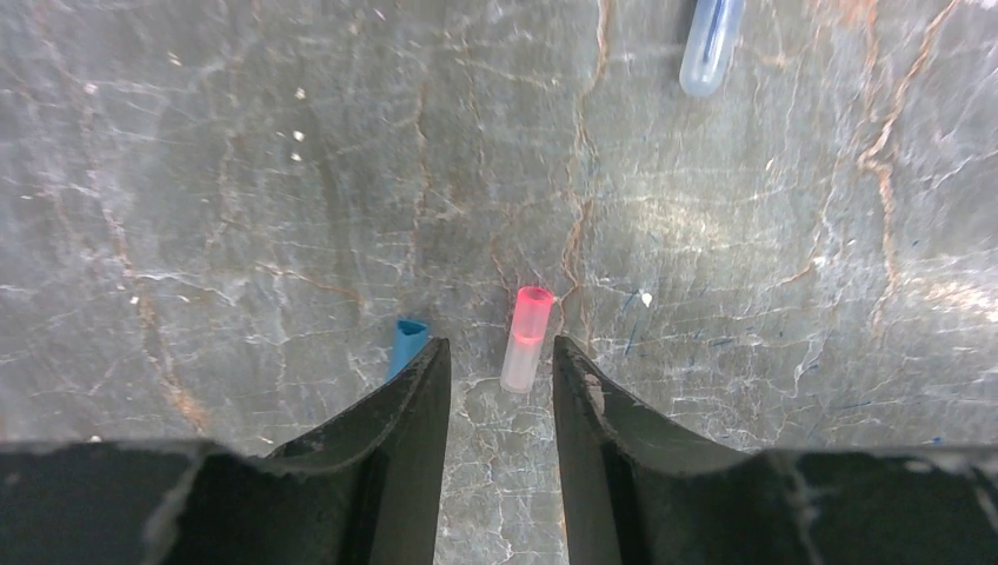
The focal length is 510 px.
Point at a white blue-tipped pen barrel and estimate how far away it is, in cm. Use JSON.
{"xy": [709, 47], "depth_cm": 13.9}
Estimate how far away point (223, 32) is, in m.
0.159
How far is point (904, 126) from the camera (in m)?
0.152
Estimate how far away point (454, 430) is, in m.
0.213
